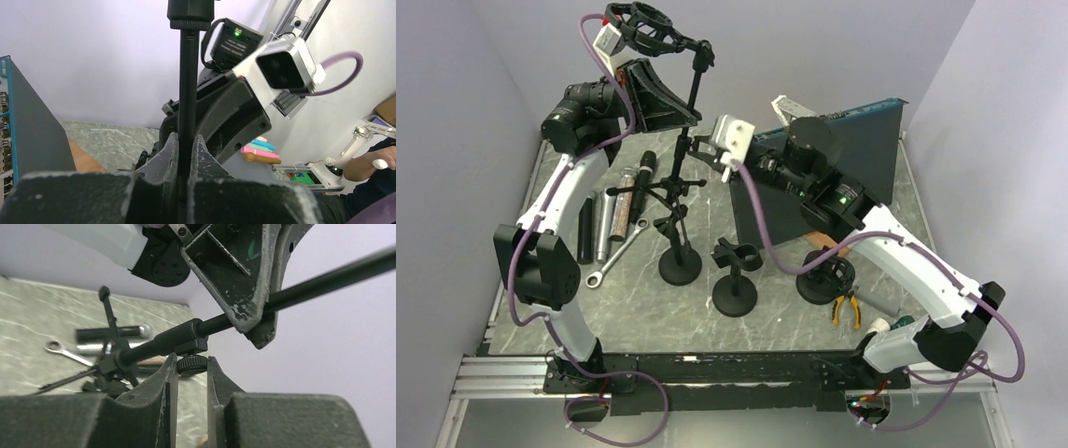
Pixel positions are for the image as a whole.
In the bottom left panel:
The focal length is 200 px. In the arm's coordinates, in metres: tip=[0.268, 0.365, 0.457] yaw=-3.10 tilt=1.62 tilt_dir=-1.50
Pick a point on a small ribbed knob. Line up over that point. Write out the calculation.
Small ribbed knob: pixel (192, 365)
Spot straight below the gripper: (193, 360)
Error right in the picture: about -0.011 m
Error up in the picture: about -0.020 m
Picture right, in the arm's axes = (cos(yaw), sin(yaw)) = (cos(-3.10), sin(-3.10)) = (-0.999, -0.042)
Picture up, in the arm's axes = (-sin(yaw), cos(yaw)) = (0.042, -0.999)
Move = error right * picture right + error up * picture up = -0.011 * (-0.999, -0.042) + (-0.020) * (0.042, -0.999) = (0.010, 0.020) m
Goal = tip + move = (0.268, 0.365) + (0.010, 0.020) = (0.278, 0.385) m
Length of the move = sqrt(0.010^2 + 0.020^2) = 0.022 m
Already lined up (within 0.02 m)? 0.022 >= 0.02, so no
